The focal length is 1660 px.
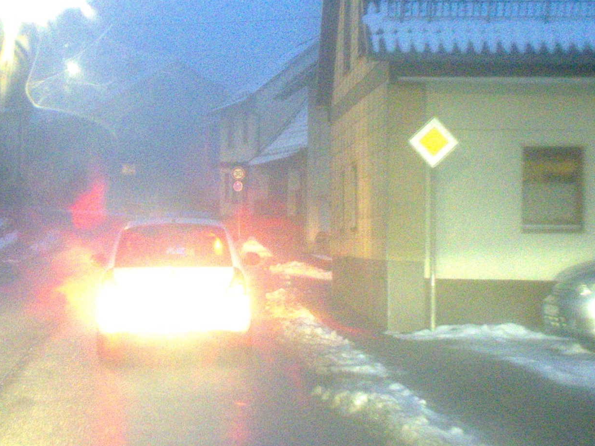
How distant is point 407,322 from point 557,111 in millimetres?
2950

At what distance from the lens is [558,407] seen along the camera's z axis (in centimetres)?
1207

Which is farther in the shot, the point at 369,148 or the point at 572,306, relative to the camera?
the point at 369,148

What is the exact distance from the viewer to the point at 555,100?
19.1 m

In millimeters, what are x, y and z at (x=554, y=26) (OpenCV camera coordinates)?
(2895, -2192, 18852)

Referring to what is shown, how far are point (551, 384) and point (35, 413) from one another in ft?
13.8

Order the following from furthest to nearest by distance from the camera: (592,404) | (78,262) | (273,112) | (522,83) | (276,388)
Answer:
(273,112), (522,83), (78,262), (276,388), (592,404)

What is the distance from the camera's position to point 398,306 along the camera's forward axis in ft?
62.0

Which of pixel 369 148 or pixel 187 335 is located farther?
pixel 369 148

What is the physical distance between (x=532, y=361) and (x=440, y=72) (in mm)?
4163

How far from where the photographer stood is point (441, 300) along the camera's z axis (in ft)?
61.7

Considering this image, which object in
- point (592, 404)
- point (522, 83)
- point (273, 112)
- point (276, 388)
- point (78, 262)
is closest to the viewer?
point (592, 404)

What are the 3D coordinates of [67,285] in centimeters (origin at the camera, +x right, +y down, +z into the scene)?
(-222, 60, 1597)

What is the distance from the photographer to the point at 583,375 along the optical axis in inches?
556

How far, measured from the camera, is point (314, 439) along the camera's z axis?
10937mm

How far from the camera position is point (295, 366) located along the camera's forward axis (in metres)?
15.8

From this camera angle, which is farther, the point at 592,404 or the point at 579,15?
the point at 579,15

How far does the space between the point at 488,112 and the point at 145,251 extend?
477 centimetres

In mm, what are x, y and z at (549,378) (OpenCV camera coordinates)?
(2092, 1286, 13879)

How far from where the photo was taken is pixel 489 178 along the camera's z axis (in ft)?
62.2

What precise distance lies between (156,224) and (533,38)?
16.9 feet

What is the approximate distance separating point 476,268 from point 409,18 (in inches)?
115

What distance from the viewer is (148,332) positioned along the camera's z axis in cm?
1595
